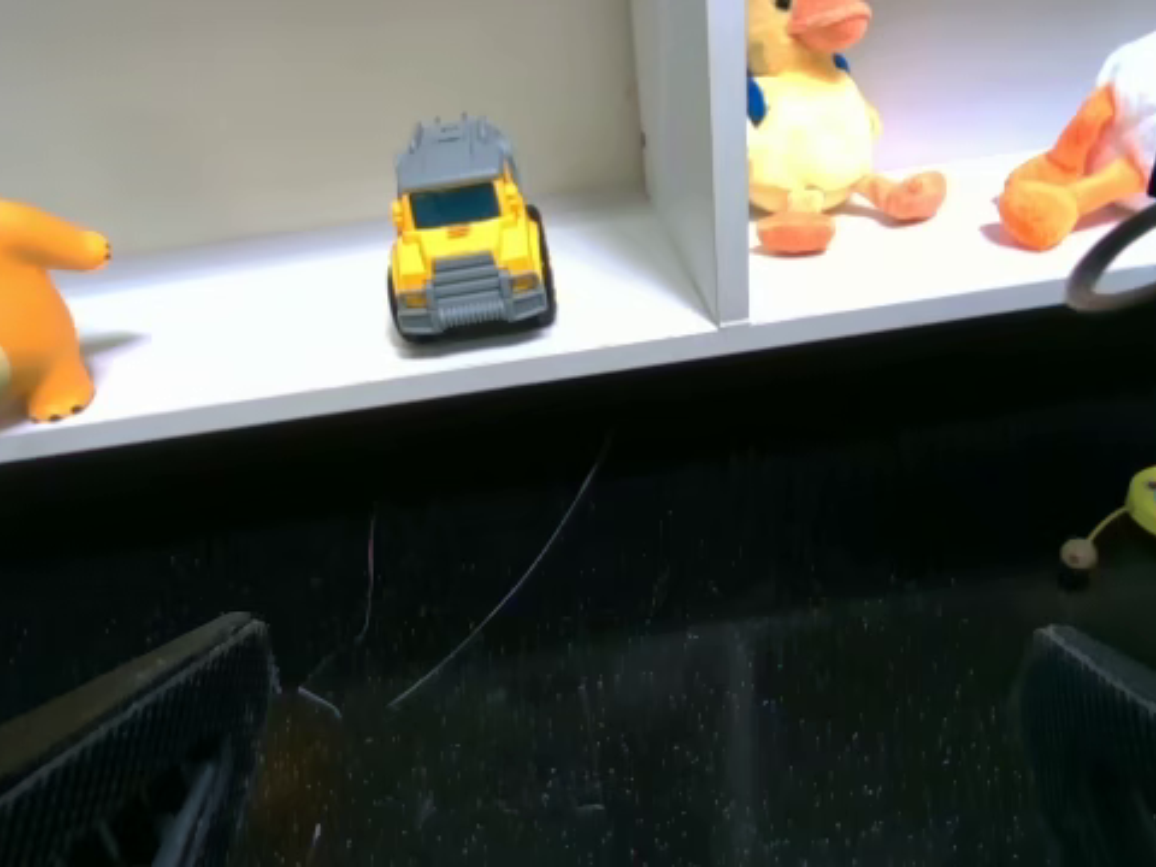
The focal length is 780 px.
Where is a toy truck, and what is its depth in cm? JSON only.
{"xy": [473, 278], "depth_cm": 28.8}
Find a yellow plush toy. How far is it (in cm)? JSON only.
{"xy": [815, 124], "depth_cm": 34.8}
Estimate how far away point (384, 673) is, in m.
0.297
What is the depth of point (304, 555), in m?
0.361
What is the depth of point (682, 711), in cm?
27.0
